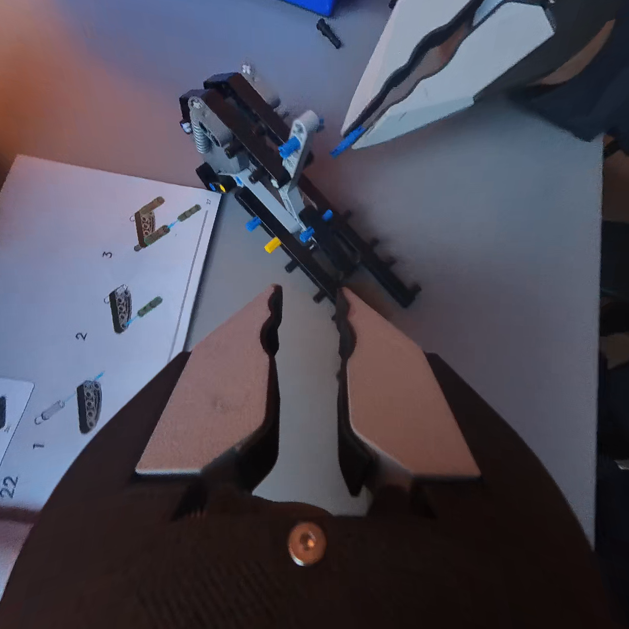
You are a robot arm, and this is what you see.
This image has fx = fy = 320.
How far away from the viewer does the surface at <19, 85> sit? Reply in plain English.
8.3 inches.
Let me know the depth of the surface at <104, 210>. Reply in plain English.
The depth is 7.7 inches.
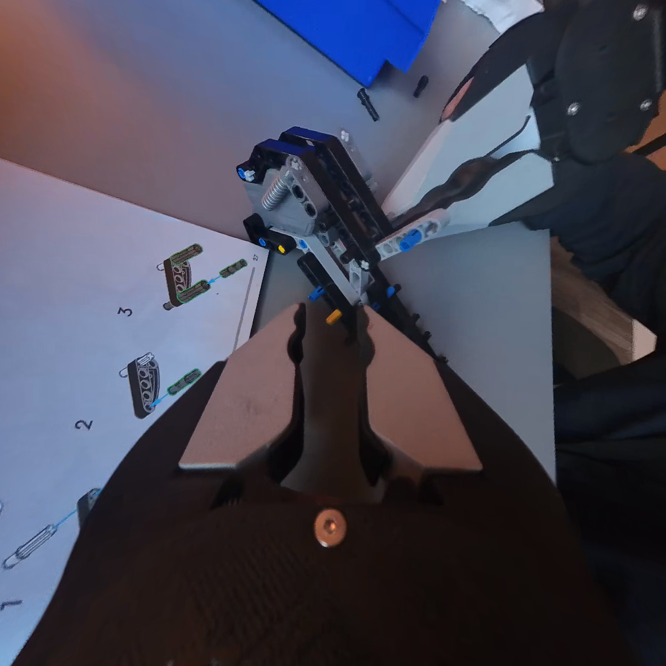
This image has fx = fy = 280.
How far away from the viewer does the surface at <295, 381> sit? Reply in plain English.
3.4 inches.
Let me know the depth of the surface at <304, 177>. Reply in plain English.
The depth is 4.4 inches.
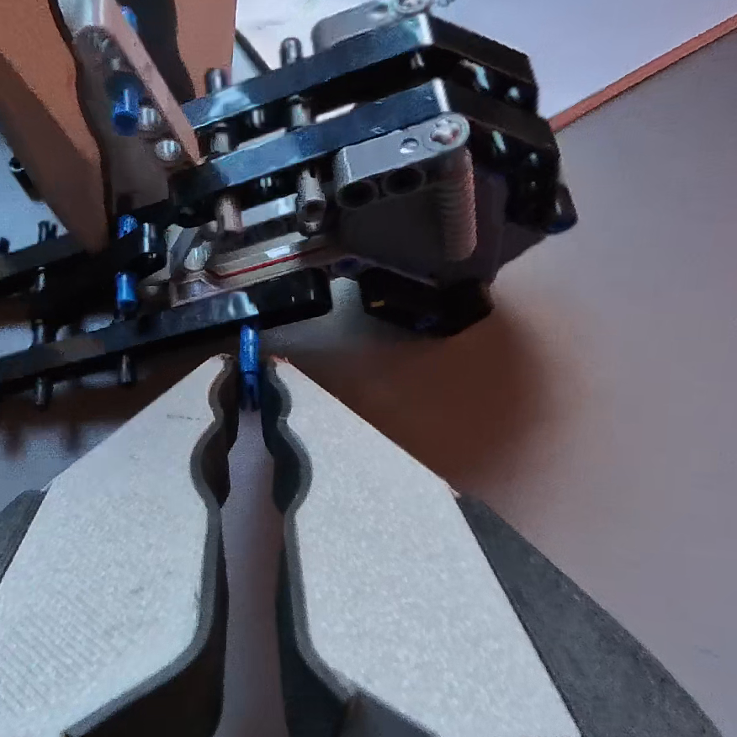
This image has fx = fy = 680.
How far away from the viewer does the surface at <424, 633> sit? Reply in plain English.
3.0 inches.
Let me know the depth of the surface at <171, 340>. Reply in plain English.
The depth is 6.1 inches.
